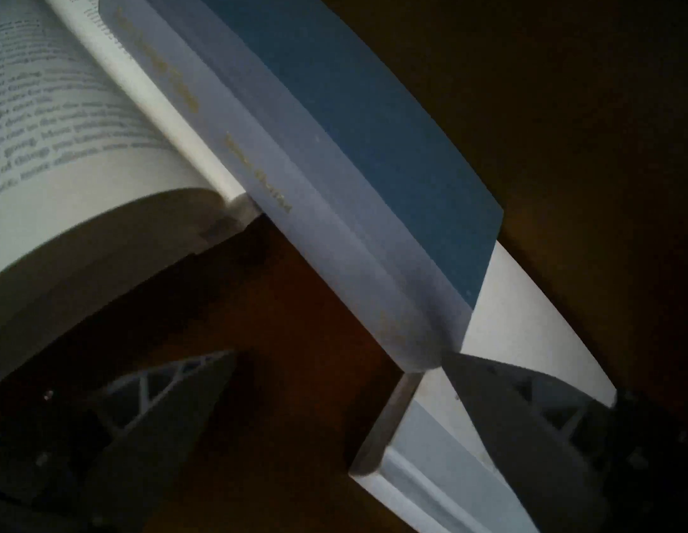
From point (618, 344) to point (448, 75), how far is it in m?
0.26

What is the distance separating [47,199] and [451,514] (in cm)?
18.3

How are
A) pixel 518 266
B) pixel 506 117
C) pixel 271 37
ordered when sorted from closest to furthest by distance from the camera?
pixel 271 37 → pixel 506 117 → pixel 518 266

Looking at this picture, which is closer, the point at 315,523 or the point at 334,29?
the point at 315,523

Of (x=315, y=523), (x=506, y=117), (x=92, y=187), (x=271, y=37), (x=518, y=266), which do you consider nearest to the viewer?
(x=92, y=187)

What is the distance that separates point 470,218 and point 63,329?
206mm

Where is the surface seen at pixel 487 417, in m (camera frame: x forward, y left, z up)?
(0.082, -0.041, -0.043)

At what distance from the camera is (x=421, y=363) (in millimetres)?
133

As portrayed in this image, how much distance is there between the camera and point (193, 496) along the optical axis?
9.3 centimetres

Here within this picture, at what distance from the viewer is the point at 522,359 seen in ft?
0.60

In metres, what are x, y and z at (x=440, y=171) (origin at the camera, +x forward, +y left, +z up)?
(0.187, -0.059, 0.059)

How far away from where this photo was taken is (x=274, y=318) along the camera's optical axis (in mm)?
139

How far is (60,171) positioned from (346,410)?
13.8 centimetres

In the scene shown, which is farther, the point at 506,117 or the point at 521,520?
the point at 506,117

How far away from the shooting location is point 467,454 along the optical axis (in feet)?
0.43

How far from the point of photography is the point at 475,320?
6.95 inches

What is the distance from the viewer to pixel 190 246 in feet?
0.42

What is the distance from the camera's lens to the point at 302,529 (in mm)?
103

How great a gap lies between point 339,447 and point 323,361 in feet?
0.12

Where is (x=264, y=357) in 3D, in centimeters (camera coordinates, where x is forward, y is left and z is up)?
(12.8, 3.4, -3.9)

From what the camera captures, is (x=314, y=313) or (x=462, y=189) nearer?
(x=314, y=313)

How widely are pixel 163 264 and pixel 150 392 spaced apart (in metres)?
0.07

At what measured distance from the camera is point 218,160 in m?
0.13
